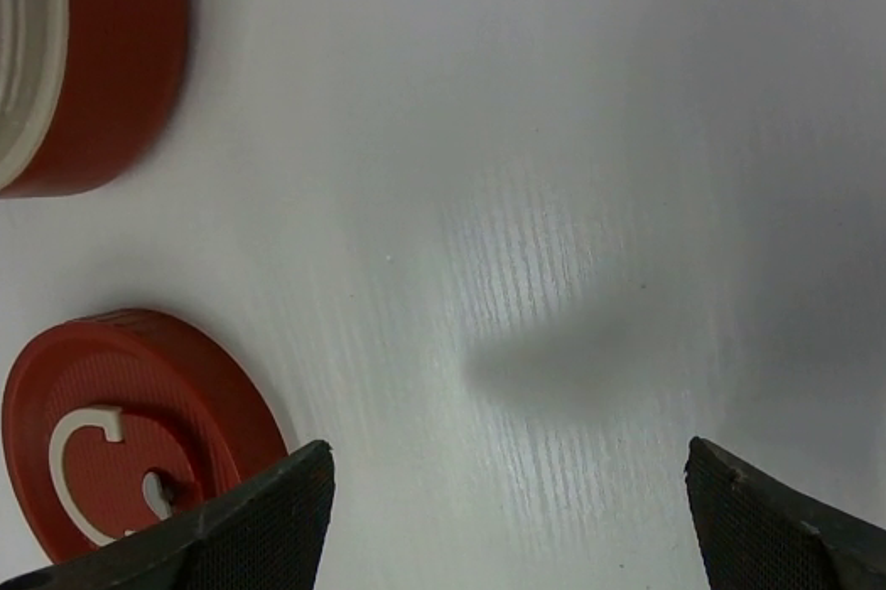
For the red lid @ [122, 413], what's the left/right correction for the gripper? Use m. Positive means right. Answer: -0.126
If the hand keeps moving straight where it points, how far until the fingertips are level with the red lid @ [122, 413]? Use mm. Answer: 46
